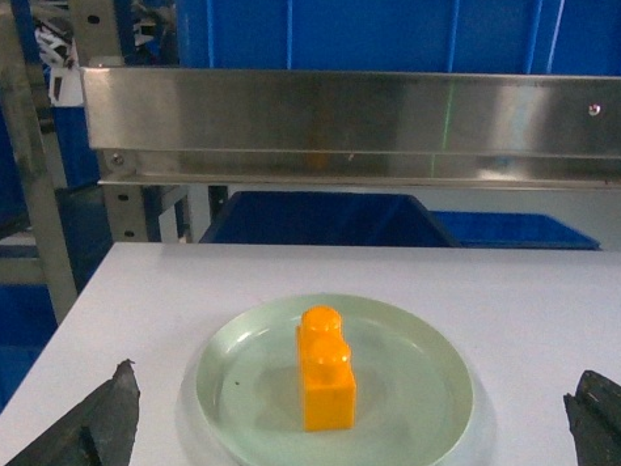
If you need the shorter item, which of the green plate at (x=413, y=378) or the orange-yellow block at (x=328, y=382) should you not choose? The green plate.
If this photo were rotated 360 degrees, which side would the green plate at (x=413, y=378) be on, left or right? Right.
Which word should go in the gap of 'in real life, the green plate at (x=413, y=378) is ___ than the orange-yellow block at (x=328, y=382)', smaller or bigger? Bigger.
